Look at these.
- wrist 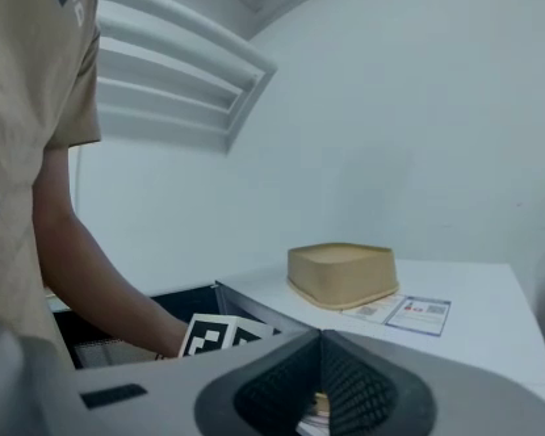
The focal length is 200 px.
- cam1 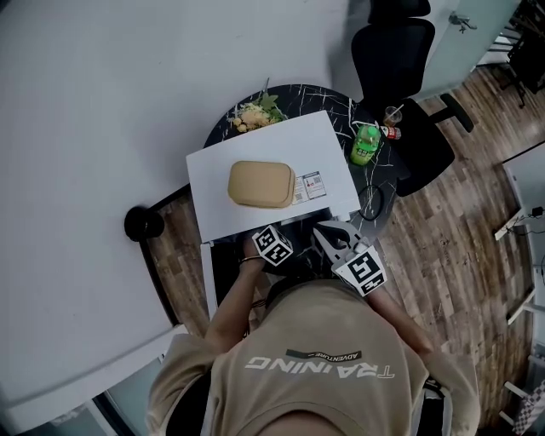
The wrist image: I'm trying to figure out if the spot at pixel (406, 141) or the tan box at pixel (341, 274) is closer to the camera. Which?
tan box at pixel (341, 274)
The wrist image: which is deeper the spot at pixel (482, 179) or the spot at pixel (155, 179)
spot at pixel (155, 179)
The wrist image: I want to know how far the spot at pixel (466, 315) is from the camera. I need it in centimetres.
10.3
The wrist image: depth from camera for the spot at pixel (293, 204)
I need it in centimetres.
98.8
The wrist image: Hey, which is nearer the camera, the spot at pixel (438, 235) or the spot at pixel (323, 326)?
spot at pixel (323, 326)
